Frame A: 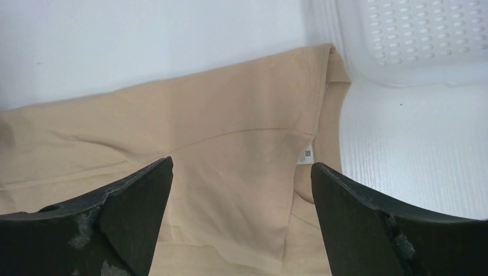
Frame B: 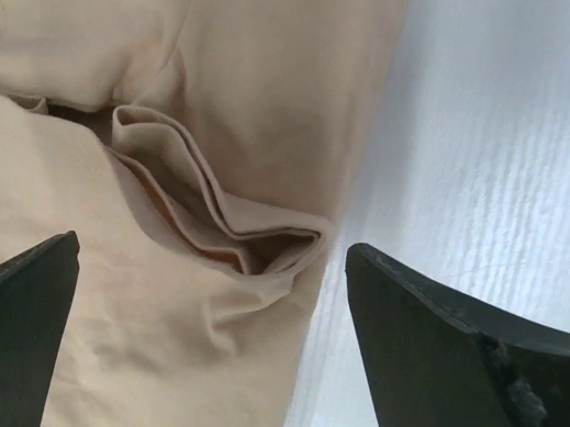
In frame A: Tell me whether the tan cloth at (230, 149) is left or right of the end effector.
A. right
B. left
B.
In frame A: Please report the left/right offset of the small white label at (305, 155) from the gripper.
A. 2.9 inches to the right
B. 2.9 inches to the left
A.
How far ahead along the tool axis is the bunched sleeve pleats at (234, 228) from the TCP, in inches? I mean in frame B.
0.8 inches
